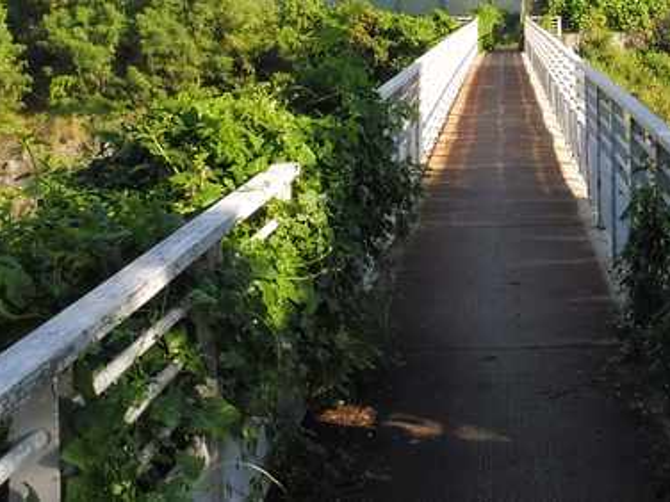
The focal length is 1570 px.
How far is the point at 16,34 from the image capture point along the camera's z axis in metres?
57.4

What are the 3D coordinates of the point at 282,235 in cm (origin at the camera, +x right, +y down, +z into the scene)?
(-18, -5, 551)

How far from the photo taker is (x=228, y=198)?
493 cm

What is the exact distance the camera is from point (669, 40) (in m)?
53.5

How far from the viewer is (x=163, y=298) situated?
399cm

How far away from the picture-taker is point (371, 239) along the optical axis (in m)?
7.95

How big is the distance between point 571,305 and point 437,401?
187 cm

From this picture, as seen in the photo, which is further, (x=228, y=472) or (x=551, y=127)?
(x=551, y=127)

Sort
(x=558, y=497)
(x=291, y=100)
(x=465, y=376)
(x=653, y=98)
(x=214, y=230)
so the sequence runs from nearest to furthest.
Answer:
(x=214, y=230)
(x=558, y=497)
(x=465, y=376)
(x=291, y=100)
(x=653, y=98)

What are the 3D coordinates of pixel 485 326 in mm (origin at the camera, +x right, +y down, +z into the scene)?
(741, 374, 7705)

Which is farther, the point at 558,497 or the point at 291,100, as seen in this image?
the point at 291,100

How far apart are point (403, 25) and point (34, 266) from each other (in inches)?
1305

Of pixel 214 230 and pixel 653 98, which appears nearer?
pixel 214 230

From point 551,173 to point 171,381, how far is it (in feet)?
34.7

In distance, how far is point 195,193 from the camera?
5615mm

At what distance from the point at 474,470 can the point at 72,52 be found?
4903 centimetres

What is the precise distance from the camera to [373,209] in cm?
800

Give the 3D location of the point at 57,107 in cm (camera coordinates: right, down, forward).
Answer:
(-855, -446, 5011)

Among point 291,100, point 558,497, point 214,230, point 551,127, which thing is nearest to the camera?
point 214,230

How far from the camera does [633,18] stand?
5722 centimetres

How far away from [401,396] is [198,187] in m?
1.41

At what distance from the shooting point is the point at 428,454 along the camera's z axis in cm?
577

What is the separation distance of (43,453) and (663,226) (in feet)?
12.7
